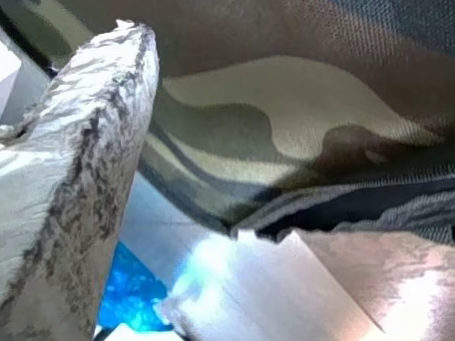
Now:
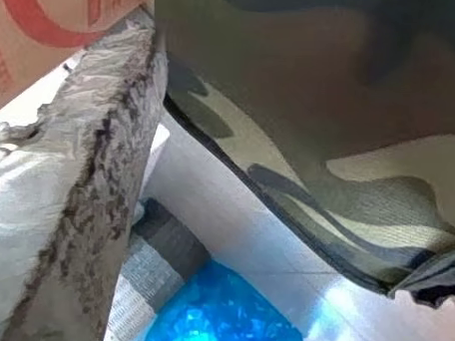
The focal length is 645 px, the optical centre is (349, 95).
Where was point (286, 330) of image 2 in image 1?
[150, 283]
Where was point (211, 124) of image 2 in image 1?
[47, 39]
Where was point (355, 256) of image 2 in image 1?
[198, 193]
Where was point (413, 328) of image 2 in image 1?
[275, 281]
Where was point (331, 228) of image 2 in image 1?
[173, 159]
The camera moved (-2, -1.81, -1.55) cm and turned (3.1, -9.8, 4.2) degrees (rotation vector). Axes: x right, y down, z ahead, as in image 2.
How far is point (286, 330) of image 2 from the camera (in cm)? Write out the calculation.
Match in image 1: (150, 283)
Lens distortion: small
Without the rotation = (150, 283) rotated by (-3.1, 9.8, -4.2) degrees = (278, 324)
Parallax in x = 278 - 286 = -8 px, too small to triangulate
Depth ≈ 188.6 cm
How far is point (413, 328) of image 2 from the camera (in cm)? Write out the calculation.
Match in image 1: (275, 281)
Lens distortion: small
Without the rotation = (275, 281) rotated by (-3.1, 9.8, -4.2) degrees = (401, 320)
Parallax in x = 401 - 413 = -12 px
Pixels from centre = 401 - 349 = 52 px
Depth = (focal length * move right - pixels from centre * move ahead) / parallax = (645 * (-2) - 52 * (-1.55)) / (-12) = (-1290 - (-80.6)) / (-12) = -1209.4 / (-12) = 100.8 cm
